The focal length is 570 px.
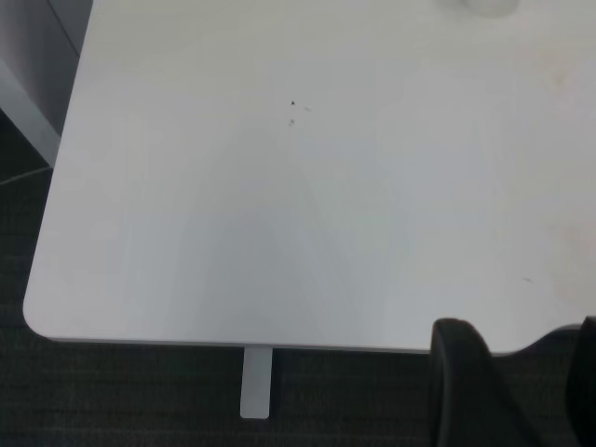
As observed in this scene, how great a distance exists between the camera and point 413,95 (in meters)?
0.56

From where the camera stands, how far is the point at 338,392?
4.260ft

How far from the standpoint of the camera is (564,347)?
1314 mm

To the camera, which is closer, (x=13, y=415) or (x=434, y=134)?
(x=434, y=134)

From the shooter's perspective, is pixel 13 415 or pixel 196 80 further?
pixel 13 415

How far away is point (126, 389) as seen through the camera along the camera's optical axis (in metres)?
1.31

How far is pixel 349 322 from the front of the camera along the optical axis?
1.560 feet

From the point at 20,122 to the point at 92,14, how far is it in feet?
0.45

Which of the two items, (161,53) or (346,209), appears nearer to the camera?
(346,209)

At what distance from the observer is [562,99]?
21.92 inches

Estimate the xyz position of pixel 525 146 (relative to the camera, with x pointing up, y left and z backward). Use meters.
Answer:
(0.079, -0.207, -0.537)

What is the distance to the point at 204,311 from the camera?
0.48m

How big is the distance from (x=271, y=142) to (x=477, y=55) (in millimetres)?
228

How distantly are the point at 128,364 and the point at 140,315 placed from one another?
926 millimetres

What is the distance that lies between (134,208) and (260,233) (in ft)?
0.39

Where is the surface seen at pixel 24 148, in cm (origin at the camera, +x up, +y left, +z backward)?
(22.5, 76.4, -157.6)

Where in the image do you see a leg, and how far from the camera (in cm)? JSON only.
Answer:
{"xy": [256, 382], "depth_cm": 129.0}

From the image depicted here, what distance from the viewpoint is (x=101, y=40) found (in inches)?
23.53
